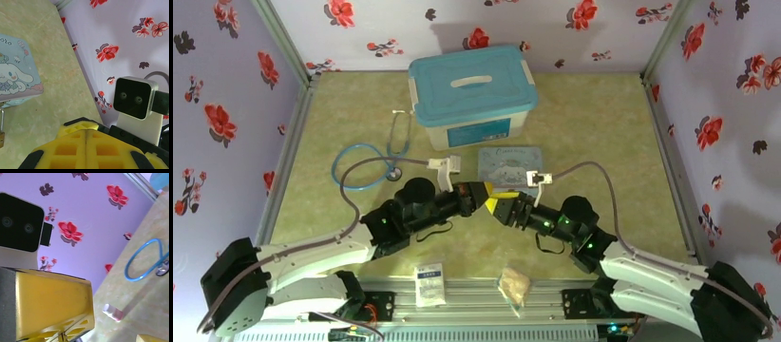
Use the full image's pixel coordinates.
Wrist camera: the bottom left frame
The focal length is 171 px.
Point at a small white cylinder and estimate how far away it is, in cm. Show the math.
Pixel: (113, 312)
Edges: (103, 307), (122, 318)
Span in pixels = √((122 - 103)² + (318 - 307)²) = 22 px
True span ≈ 5.9 cm
Distance = focal length · true span / span in pixels = 171 · 5.9 / 22 = 45.9 cm
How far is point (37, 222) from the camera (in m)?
0.153
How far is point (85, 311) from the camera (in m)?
0.081
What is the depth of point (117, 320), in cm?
45.2
